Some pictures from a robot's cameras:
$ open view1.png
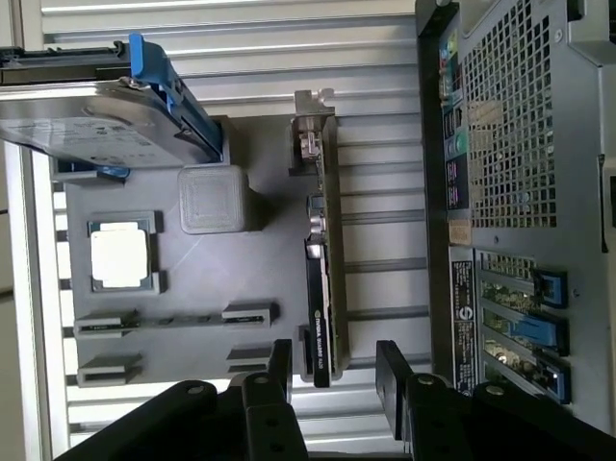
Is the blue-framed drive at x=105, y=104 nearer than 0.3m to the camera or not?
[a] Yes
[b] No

[a]

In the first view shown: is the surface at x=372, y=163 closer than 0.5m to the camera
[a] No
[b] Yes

[b]

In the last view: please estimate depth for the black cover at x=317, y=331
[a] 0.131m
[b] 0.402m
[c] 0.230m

[c]

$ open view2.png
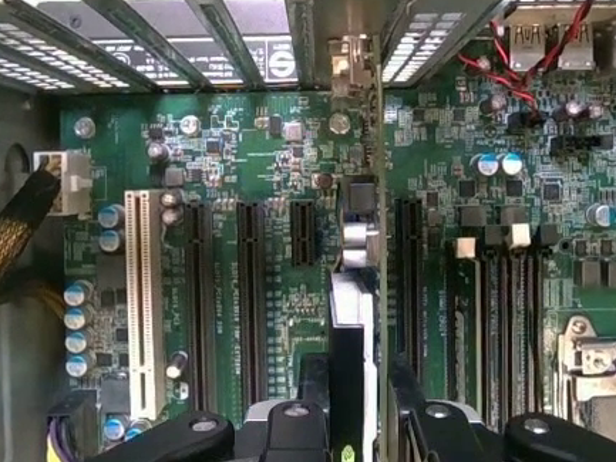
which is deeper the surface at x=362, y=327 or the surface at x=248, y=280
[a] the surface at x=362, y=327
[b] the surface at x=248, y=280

[b]

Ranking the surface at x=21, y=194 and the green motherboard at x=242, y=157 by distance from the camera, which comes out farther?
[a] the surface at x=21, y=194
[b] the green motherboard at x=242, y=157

[b]

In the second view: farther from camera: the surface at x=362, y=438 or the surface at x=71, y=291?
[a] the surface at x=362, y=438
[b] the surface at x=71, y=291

[b]

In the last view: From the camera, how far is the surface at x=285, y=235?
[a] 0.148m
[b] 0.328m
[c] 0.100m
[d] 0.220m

[d]

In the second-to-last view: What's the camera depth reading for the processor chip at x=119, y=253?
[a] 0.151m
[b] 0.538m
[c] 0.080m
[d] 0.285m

[d]

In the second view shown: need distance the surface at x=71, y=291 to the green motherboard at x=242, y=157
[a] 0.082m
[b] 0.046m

[a]

